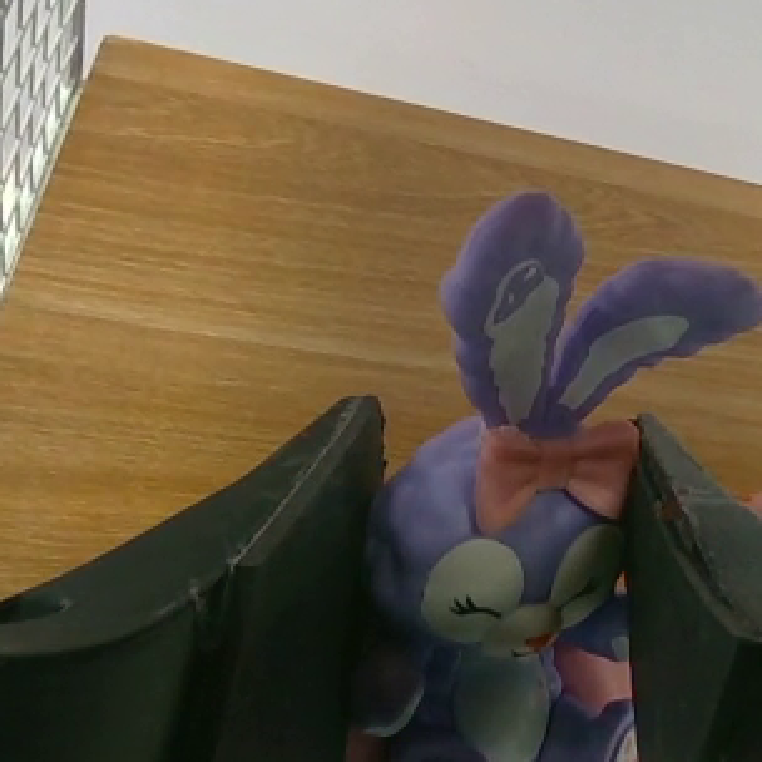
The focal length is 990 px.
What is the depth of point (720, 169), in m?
0.297
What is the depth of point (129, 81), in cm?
23.6
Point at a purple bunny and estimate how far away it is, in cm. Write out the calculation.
Pixel: (495, 532)
Edges: (378, 494), (621, 566)
Size in pixels = √((621 - 378)² + (566 - 494)²) = 253 px
Actual size ≈ 3.2 cm
Distance from the camera = focal length · actual size / size in pixels = 990 · 3.2 / 253 = 12.5 cm
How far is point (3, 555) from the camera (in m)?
0.155
